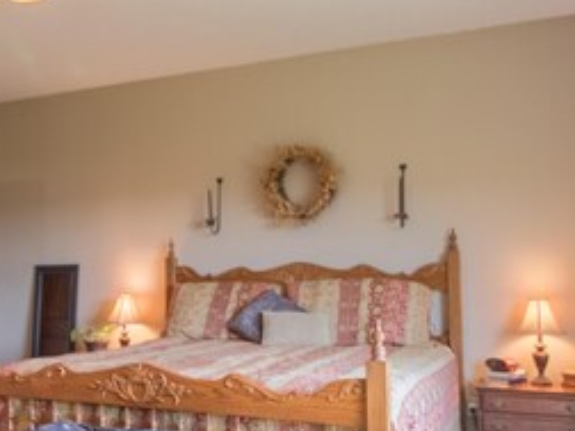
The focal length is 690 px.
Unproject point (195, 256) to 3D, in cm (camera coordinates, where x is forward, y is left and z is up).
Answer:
(500, 68, -30)

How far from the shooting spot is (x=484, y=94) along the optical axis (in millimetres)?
4539

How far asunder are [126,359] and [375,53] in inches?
103

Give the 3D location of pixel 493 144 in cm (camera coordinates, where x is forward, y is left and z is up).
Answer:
(450, -120, 41)

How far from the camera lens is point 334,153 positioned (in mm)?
4776

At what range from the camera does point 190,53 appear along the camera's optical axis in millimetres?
4717

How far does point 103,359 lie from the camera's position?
3297mm

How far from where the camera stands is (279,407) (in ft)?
8.27

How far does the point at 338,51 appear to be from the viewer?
190 inches

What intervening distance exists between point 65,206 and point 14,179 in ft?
1.87

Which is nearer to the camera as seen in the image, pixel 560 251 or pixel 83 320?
pixel 560 251

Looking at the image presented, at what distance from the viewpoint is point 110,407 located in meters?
2.76

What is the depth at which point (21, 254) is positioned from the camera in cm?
542

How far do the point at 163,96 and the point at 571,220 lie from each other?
284cm

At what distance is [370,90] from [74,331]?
2.76 metres

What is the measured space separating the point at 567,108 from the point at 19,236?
4.00 m

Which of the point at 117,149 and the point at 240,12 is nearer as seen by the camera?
the point at 240,12

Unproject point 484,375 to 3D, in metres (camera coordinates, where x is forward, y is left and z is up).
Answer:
(4.19, -1.10, -0.93)

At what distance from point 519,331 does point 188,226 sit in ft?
7.43

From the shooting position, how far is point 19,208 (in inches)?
216
